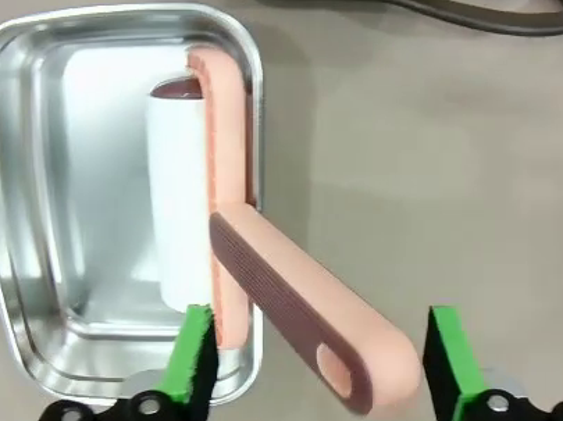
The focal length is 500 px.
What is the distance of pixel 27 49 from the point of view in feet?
0.679

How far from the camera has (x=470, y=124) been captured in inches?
9.99

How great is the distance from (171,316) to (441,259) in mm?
158

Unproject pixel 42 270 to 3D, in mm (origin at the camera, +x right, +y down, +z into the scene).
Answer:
(-131, 32, 253)

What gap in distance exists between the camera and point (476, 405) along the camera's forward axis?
99mm

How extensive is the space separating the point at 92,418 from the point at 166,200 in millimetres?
126

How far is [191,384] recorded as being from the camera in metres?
0.115

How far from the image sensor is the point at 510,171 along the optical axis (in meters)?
0.264

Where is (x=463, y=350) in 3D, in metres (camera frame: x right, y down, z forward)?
(0.046, 0.036, 0.119)

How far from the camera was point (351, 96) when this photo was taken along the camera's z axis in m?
0.247

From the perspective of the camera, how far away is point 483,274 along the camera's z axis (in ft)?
0.934

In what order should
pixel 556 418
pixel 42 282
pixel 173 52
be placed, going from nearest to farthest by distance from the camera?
pixel 556 418, pixel 173 52, pixel 42 282

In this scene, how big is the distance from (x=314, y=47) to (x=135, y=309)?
6.82 inches

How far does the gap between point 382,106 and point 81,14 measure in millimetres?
151

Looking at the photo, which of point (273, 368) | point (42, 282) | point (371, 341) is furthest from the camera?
point (273, 368)

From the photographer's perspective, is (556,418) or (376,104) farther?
(376,104)

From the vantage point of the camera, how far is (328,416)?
0.314m

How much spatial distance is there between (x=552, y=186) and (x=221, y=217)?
200mm

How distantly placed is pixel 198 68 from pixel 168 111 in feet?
0.069

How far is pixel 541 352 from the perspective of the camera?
1.014 ft

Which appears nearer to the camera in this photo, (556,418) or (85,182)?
(556,418)

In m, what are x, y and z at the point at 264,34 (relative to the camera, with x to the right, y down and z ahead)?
(-0.009, -0.086, 0.235)

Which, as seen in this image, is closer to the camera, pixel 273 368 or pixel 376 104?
pixel 376 104
